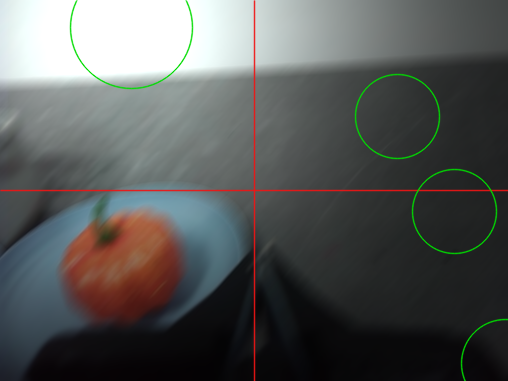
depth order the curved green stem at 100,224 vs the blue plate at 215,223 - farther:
The blue plate
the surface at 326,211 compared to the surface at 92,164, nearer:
The surface at 326,211
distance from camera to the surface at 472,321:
23.2 centimeters
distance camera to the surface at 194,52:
74.5 centimeters
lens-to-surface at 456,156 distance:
39.2 centimeters
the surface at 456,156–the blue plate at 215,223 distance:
27.2 centimeters
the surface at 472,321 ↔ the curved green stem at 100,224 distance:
25.1 centimeters
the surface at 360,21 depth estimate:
66.6 centimeters
